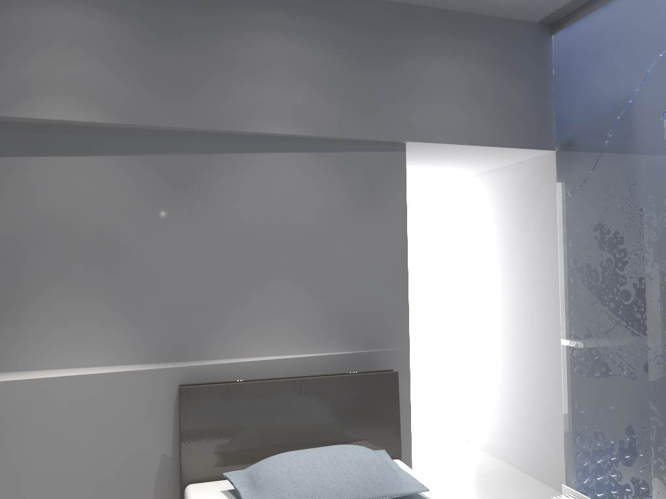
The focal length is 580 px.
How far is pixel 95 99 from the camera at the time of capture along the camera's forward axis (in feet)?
8.45

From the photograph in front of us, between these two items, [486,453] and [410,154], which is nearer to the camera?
[410,154]

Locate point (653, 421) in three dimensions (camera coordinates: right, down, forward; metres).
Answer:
(1.50, 0.81, 2.70)

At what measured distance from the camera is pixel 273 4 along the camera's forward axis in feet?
9.38

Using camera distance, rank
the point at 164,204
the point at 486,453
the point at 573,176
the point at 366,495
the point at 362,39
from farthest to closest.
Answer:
the point at 486,453, the point at 573,176, the point at 362,39, the point at 164,204, the point at 366,495

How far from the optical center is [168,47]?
106 inches

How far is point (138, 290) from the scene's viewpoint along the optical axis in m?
2.68

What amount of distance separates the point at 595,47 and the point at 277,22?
1674 millimetres

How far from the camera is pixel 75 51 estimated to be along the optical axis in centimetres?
256

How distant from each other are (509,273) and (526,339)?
1.47 feet

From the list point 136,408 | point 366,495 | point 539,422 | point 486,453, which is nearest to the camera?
point 366,495

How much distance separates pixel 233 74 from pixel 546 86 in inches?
72.2

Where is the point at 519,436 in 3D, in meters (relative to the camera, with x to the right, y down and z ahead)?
(1.21, 1.22, 3.74)

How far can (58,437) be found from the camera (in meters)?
2.38

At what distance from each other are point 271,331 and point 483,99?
5.70 ft

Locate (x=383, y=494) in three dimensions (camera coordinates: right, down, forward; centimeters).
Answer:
(19, 93, 218)

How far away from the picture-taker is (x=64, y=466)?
2386 millimetres

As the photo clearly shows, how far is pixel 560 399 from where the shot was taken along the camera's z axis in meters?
3.36

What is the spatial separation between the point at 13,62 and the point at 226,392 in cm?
170

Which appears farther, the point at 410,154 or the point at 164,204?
the point at 410,154

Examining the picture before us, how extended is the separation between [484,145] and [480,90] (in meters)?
0.31

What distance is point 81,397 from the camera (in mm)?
2423

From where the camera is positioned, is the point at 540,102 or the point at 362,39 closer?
the point at 362,39
